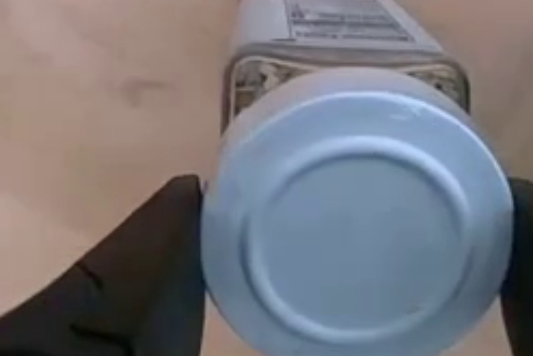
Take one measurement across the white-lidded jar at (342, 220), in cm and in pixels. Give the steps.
Physical size ≈ 4.1 cm
Opposite edges: (203, 220), (510, 220)
Size in pixels = 510 − 203 = 307 px
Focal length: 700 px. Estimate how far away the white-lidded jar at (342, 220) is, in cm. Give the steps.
Depth = focal length × physical size ÷ size in pixels = 700 × 4.1 ÷ 307 = 9.3 cm
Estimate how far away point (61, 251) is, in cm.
23.1
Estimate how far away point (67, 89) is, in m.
0.22
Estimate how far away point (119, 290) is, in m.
0.07
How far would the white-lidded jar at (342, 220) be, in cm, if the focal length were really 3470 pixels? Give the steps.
Depth = focal length × physical size ÷ size in pixels = 3470 × 4.1 ÷ 307 = 46.3 cm
